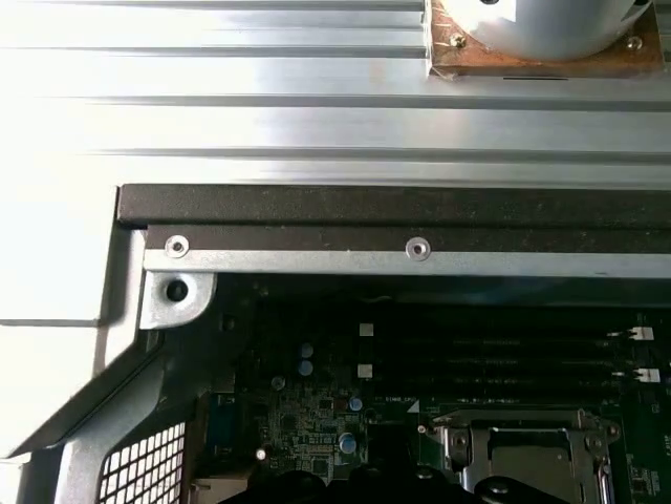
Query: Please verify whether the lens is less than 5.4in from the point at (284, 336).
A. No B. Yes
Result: A. No
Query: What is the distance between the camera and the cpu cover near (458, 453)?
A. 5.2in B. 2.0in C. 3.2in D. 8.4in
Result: D. 8.4in
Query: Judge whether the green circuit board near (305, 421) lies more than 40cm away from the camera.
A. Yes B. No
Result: B. No
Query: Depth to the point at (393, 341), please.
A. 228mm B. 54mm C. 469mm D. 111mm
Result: A. 228mm
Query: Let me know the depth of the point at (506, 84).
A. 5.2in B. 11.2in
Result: B. 11.2in
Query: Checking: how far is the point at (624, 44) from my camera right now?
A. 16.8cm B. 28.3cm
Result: B. 28.3cm
